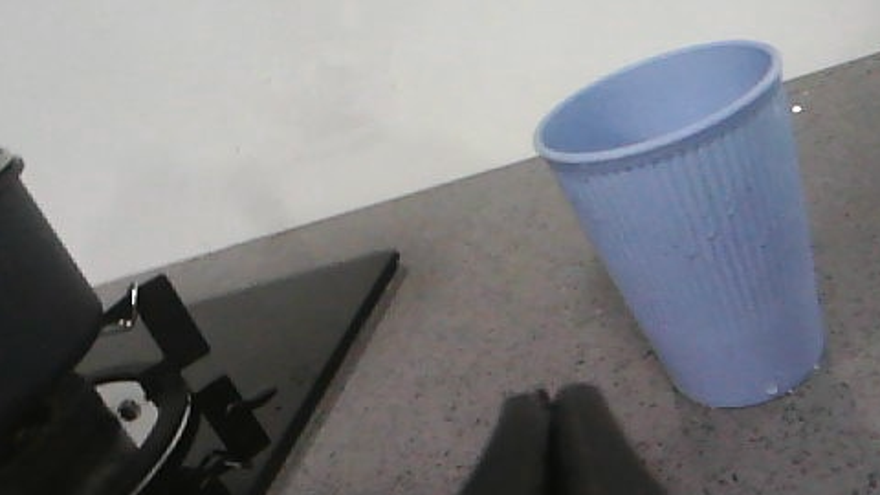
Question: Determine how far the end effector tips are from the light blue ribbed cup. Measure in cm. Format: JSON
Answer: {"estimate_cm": 14.6}

